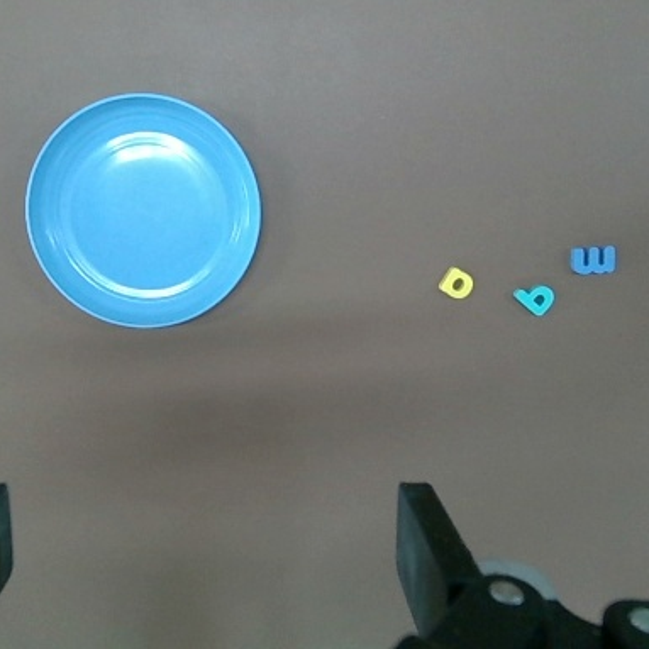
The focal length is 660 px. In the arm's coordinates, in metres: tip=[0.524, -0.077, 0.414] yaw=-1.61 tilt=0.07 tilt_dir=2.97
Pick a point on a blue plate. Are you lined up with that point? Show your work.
Blue plate: pixel (143, 210)
Where the gripper would land: (239, 251)
Gap right in the picture ≈ -0.083 m
Gap up in the picture ≈ 0.035 m
Picture right, in the arm's axes = (cos(yaw), sin(yaw)) = (cos(-1.61), sin(-1.61)) = (-0.039, -0.999)
Picture up, in the arm's axes = (-sin(yaw), cos(yaw)) = (0.999, -0.039)
Move = gap right · picture right + gap up · picture up = -0.083 · (-0.039, -0.999) + 0.035 · (0.999, -0.039) = (0.038, 0.082) m
Goal = tip + move = (0.524, -0.077) + (0.038, 0.082) = (0.562, 0.005) m
Distance to move = √(0.038² + 0.082²) = 0.090 m
Lined up (within 0.02 m)? 0.090 ≥ 0.02, so no
